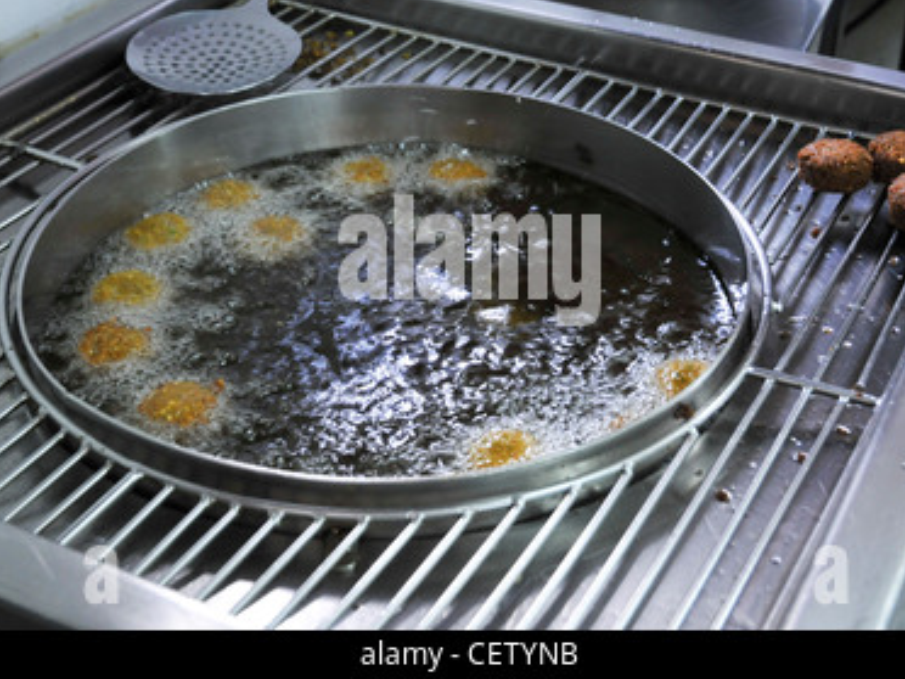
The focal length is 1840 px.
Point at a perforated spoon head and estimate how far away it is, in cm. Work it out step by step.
Location: (212, 52)
Edges: (127, 57), (300, 47)
Size in pixels = √((300 − 127)² + (57 − 47)²) = 173 px
Actual size ≈ 12.3 cm
Distance from the camera = focal length × actual size ÷ size in pixels = 1840 × 12.3 ÷ 173 = 130.8 cm
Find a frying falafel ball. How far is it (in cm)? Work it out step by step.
Location: (181, 402)
Edges: (139, 407), (217, 397)
Size in pixels = √((217 − 139)² + (407 − 397)²) = 79 px
Actual size ≈ 4.5 cm
Distance from the camera = focal length × actual size ÷ size in pixels = 1840 × 4.5 ÷ 79 = 104.8 cm
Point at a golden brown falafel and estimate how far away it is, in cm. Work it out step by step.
Location: (835, 166)
Edges: (796, 159), (872, 169)
Size in pixels = √((872 − 796)² + (169 − 159)²) = 77 px
Actual size ≈ 4.9 cm
Distance from the camera = focal length × actual size ÷ size in pixels = 1840 × 4.9 ÷ 77 = 117.1 cm
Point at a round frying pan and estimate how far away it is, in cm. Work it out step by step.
Location: (341, 130)
Edges: (6, 276), (765, 276)
Size in pixels = 765 − 6 = 759 px
Actual size ≈ 49.1 cm
Distance from the camera = focal length × actual size ÷ size in pixels = 1840 × 49.1 ÷ 759 = 119.0 cm
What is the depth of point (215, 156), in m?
1.25
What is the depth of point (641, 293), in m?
1.15
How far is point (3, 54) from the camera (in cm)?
125.1
